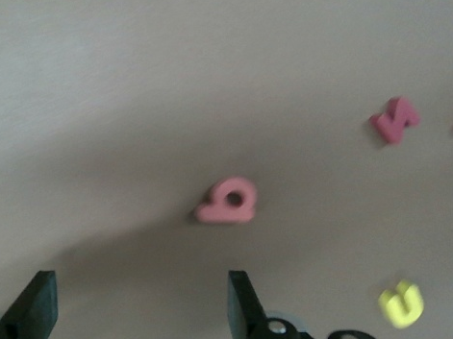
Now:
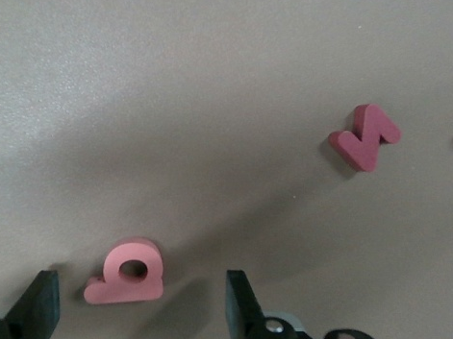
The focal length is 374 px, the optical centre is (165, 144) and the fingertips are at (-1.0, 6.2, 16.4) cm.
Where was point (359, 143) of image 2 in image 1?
[391, 124]
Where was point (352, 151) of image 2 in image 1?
[386, 129]
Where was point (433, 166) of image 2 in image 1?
[438, 145]
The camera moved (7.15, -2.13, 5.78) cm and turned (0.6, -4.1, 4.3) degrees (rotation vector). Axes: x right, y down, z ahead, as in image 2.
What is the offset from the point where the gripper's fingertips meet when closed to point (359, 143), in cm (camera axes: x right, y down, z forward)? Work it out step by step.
Match in image 1: (391, 124)
Lens distortion: small
With the camera's turn undone = (391, 124) rotated by (-0.6, 4.1, -4.3) degrees = (427, 108)
Parallax in x = 427 - 359 = 68 px
Pixels from centre = 427 - 165 = 262 px
Depth = (focal length * move right - pixels from centre * move ahead) / parallax = (374 * 7.15 - 262 * 5.78) / 68 = (2674.1 - 1514.36) / 68 = 1159.74 / 68 = 17.1 cm
Right of the camera = (x - centre x) * depth / focal length = (359 - 165) * 17.1 / 374 = 8.9 cm
Down from the camera = (y - centre y) * depth / focal length = (143 - 144) * 17.1 / 374 = 0.0 cm
Offset = (right, down, depth) - fingertips = (8.9, 0.0, 17.1) - (-1.0, 6.2, 16.4) = (9.9, -6.2, 0.7) cm
Would closing now pinch that exact spot? no
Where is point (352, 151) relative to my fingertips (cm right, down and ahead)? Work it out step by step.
Match in image 1: (386, 129)
Lens distortion: small
With the camera's turn undone = (386, 129) rotated by (-0.6, 4.1, -4.3) degrees = (422, 114)
Parallax in x = 422 - 352 = 70 px
Pixels from centre = 422 - 165 = 257 px
Depth = (focal length * move right - pixels from centre * move ahead) / parallax = (374 * 7.15 - 257 * 5.78) / 70 = (2674.1 - 1485.46) / 70 = 1188.64 / 70 = 17.0 cm
Right of the camera = (x - centre x) * depth / focal length = (352 - 165) * 17.0 / 374 = 8.5 cm
Down from the camera = (y - centre y) * depth / focal length = (151 - 144) * 17.0 / 374 = 0.3 cm
Offset = (right, down, depth) - fingertips = (8.5, 0.3, 17.0) - (-1.0, 6.2, 16.4) = (9.5, -5.9, 0.6) cm
Would closing now pinch that exact spot? no
